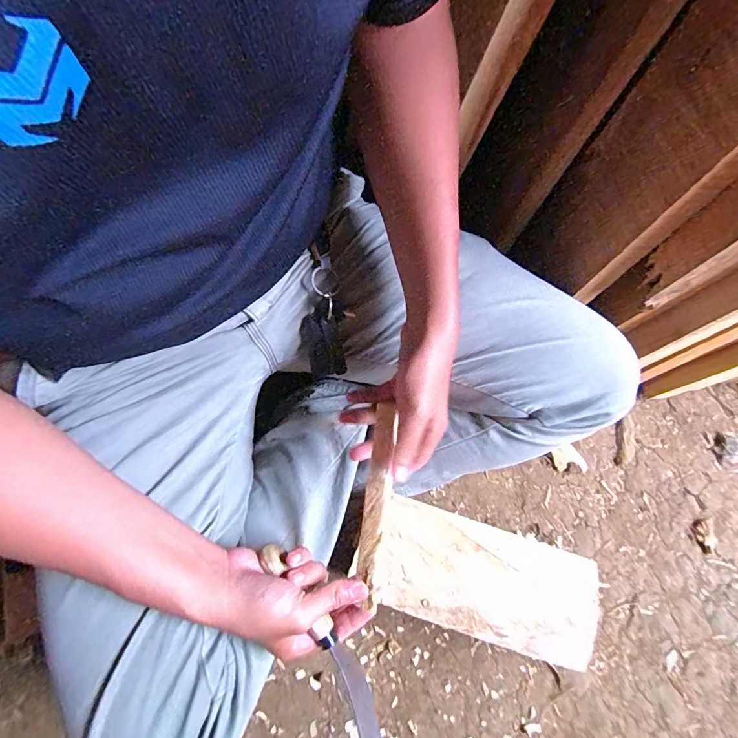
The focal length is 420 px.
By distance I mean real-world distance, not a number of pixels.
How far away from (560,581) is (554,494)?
0.179 m

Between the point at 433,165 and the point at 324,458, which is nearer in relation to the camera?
the point at 433,165

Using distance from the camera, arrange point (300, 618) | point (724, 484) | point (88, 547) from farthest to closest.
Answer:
point (724, 484), point (300, 618), point (88, 547)

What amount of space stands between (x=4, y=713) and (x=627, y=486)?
0.890 metres

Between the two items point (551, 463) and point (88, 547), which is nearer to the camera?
point (88, 547)

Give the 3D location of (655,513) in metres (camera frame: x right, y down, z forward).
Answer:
(0.423, 0.213, 0.615)

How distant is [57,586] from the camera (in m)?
0.327

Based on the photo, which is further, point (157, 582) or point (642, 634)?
point (642, 634)

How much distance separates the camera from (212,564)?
0.331 meters

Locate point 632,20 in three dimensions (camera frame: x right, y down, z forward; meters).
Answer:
(0.221, -0.293, 0.350)

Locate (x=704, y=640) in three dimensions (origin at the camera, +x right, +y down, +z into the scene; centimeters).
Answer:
(44.8, 36.3, 55.7)

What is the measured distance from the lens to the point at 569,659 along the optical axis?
446mm

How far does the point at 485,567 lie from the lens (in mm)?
471

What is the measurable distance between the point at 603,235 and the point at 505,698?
0.575 meters

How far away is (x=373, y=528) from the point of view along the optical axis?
1.210 feet

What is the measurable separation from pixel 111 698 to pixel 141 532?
12.2 centimetres

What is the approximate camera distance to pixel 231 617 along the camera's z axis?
0.319 meters

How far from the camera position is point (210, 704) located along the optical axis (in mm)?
330

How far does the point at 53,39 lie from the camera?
0.448 feet

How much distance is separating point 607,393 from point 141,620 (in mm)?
450

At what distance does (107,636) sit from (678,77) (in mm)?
628

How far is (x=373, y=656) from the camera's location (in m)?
0.551

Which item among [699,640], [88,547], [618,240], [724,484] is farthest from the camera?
[724,484]
